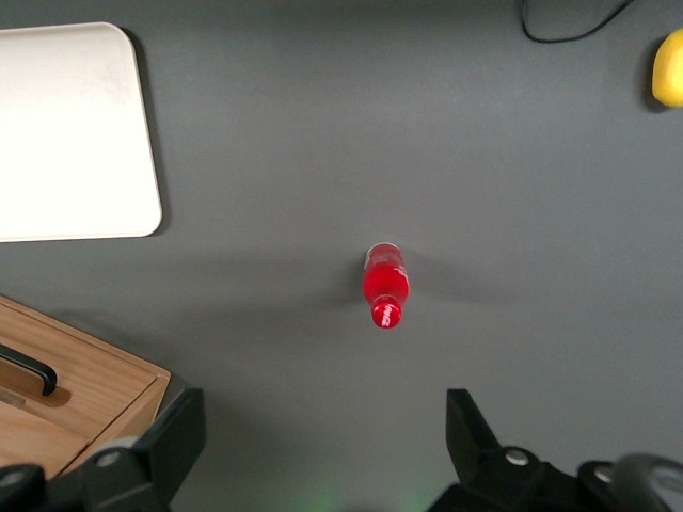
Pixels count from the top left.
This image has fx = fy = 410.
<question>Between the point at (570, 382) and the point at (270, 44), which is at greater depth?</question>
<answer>the point at (570, 382)</answer>
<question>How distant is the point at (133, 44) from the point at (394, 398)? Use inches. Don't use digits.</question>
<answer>twenty-four inches</answer>
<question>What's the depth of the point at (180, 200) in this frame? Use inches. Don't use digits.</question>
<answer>twenty-two inches</answer>
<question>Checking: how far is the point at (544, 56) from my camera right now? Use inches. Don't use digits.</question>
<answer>nineteen inches</answer>
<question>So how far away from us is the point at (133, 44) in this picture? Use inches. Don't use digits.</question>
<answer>twenty inches</answer>
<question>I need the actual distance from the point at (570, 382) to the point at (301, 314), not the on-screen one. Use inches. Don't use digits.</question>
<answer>sixteen inches</answer>
